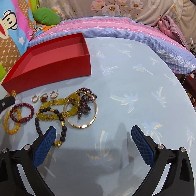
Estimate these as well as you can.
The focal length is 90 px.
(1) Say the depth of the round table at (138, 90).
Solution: 17.5 centimeters or so.
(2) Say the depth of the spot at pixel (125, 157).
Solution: 10.5 centimeters or so.
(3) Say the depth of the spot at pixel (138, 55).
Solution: 26.7 centimeters or so.
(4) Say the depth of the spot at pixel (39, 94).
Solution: 17.8 centimeters or so.
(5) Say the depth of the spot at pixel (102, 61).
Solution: 24.0 centimeters or so.
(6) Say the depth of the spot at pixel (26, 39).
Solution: 37.5 centimeters or so.
